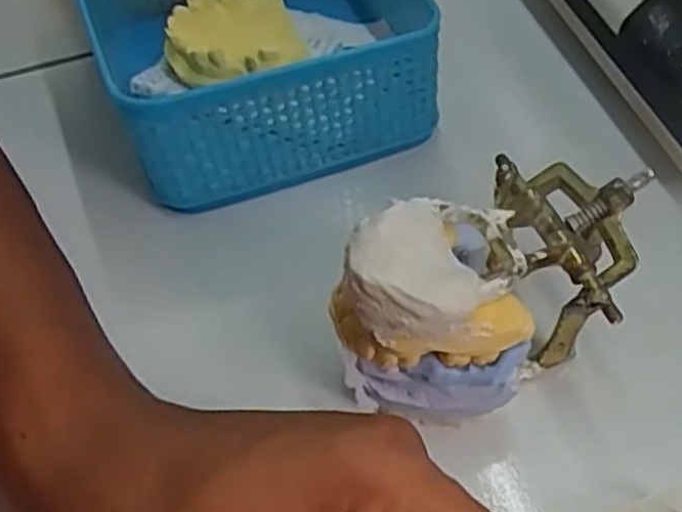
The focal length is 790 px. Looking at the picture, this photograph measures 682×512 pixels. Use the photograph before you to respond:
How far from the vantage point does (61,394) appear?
239 mm

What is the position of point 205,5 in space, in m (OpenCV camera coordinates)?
(-0.058, -0.113, 0.382)

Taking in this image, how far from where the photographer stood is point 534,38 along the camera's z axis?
1.514ft

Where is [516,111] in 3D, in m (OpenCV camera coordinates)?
(0.109, -0.090, 0.482)

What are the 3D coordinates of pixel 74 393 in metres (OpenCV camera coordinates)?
(-0.072, 0.039, 0.239)

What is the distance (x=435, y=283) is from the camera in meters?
0.233

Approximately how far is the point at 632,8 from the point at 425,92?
0.098 metres

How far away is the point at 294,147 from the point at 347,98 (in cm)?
3.0

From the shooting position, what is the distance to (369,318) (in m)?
0.238

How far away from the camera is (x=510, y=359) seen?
25.2 centimetres

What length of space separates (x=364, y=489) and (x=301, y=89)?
0.170 meters

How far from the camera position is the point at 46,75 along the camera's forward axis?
0.406m

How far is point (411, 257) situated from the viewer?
0.772ft

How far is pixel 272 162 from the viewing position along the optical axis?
340 mm

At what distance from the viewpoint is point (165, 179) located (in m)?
0.332

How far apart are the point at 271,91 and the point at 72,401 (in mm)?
134

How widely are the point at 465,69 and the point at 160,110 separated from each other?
0.769ft

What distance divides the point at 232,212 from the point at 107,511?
169mm

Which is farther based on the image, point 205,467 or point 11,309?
point 11,309
